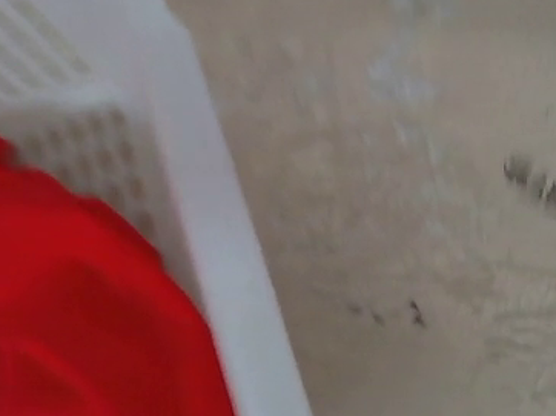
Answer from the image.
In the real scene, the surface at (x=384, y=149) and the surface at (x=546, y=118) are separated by 7 cm, point to point.
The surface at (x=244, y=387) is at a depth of 15 cm.
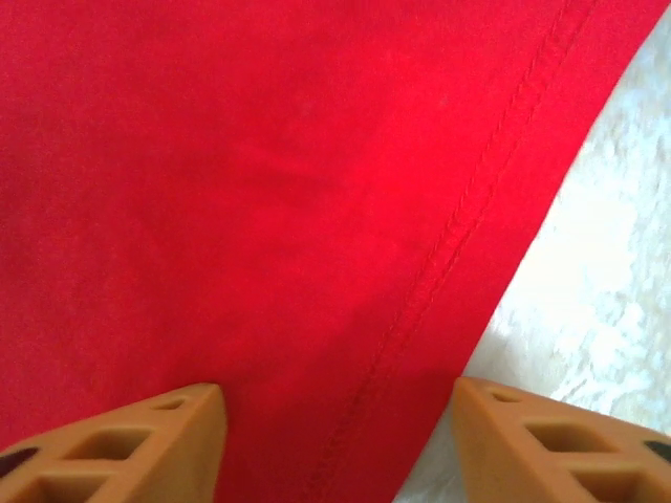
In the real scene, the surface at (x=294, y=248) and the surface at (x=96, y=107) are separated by 6 cm, point to point.
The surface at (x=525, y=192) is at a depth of 9 cm.
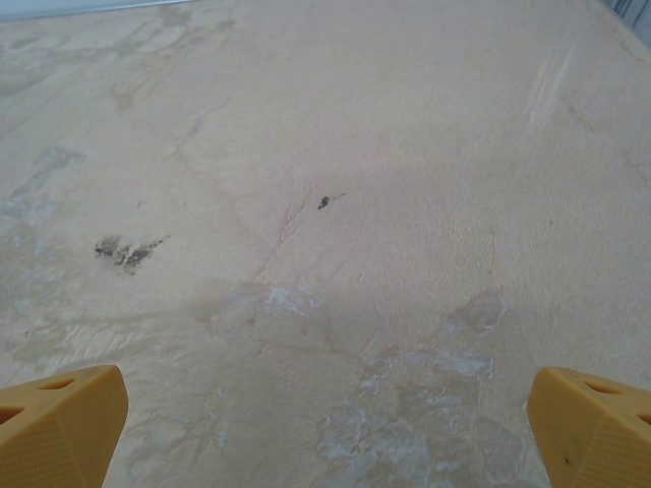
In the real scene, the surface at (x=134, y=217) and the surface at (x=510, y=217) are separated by 18 cm, point to point.
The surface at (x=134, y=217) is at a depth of 20 cm.
